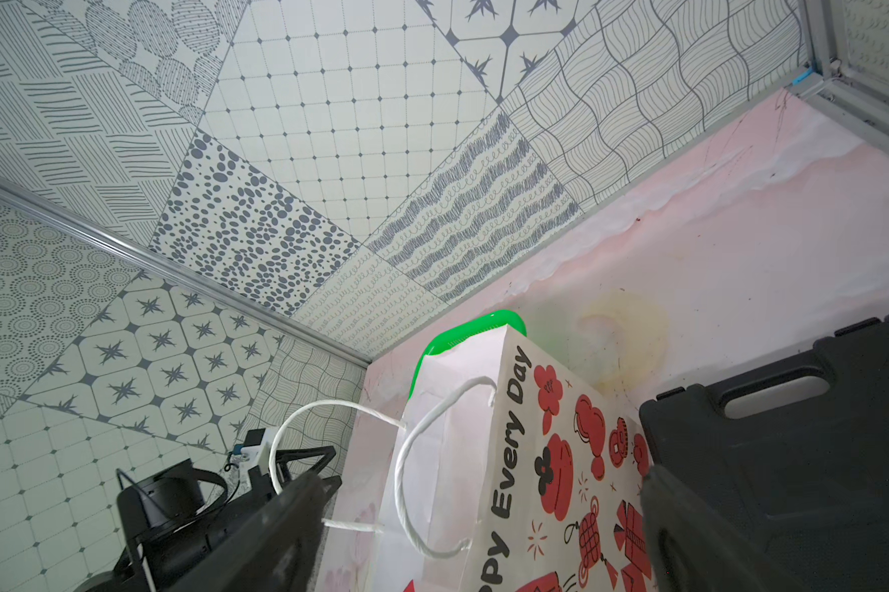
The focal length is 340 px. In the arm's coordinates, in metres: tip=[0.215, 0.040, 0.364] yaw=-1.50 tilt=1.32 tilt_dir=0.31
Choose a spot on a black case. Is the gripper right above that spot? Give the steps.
Black case: at (831, 474)
Spot straight below the gripper: (768, 591)
Error right in the picture ≈ 0.080 m
Error up in the picture ≈ 0.054 m
Picture right, in the arm's axes = (cos(yaw), sin(yaw)) = (cos(-1.50), sin(-1.50)) = (0.071, -0.997)
Picture up, in the arm's axes = (-sin(yaw), cos(yaw)) = (0.997, 0.071)
Move = error right × picture right + error up × picture up = 0.080 × (0.071, -0.997) + 0.054 × (0.997, 0.071) = (0.060, -0.076) m
Goal = tip + move = (0.215, 0.040) + (0.060, -0.076) = (0.275, -0.036) m
Distance to move = √(0.060² + (-0.076)²) = 0.097 m
Lined up (within 0.02 m)? 0.097 ≥ 0.02, so no
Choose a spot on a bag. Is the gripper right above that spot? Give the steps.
Bag: at (523, 474)
Spot straight below the gripper: (768, 591)
Error right in the picture ≈ -0.080 m
Error up in the picture ≈ 0.050 m
Picture right, in the arm's axes = (cos(yaw), sin(yaw)) = (cos(-1.50), sin(-1.50)) = (0.071, -0.997)
Picture up, in the arm's axes = (-sin(yaw), cos(yaw)) = (0.997, 0.071)
Move = error right × picture right + error up × picture up = -0.080 × (0.071, -0.997) + 0.050 × (0.997, 0.071) = (0.044, 0.083) m
Goal = tip + move = (0.215, 0.040) + (0.044, 0.083) = (0.259, 0.123) m
Distance to move = √(0.044² + 0.083²) = 0.094 m
Lined up (within 0.02 m)? 0.094 ≥ 0.02, so no
